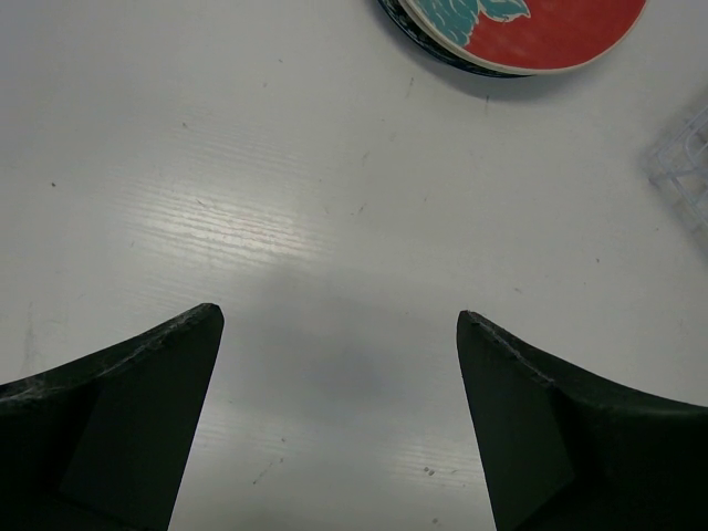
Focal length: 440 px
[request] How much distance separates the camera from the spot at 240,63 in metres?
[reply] I'd estimate 0.312 m.
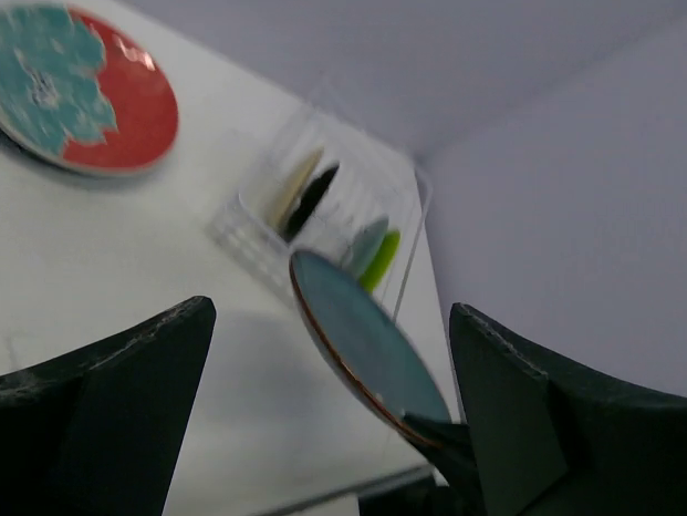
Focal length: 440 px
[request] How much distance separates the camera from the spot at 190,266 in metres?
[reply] I'd estimate 0.571 m.
